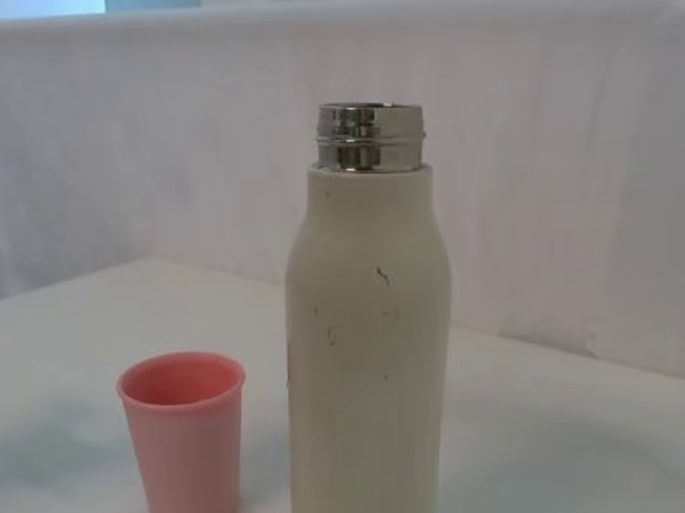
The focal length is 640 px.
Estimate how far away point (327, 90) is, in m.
0.613
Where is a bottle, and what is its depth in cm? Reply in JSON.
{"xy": [367, 272], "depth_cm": 21.6}
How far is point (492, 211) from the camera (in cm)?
56.7
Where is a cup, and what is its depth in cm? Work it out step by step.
Location: (203, 446)
Endpoints: (132, 441), (238, 441)
Size in pixels = 238 - 132 = 106 px
Physical size ~ 5.5 cm
Depth = focal length * physical size / size in pixels = 640 * 5.5 / 106 = 33.2 cm
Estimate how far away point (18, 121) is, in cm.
87.9
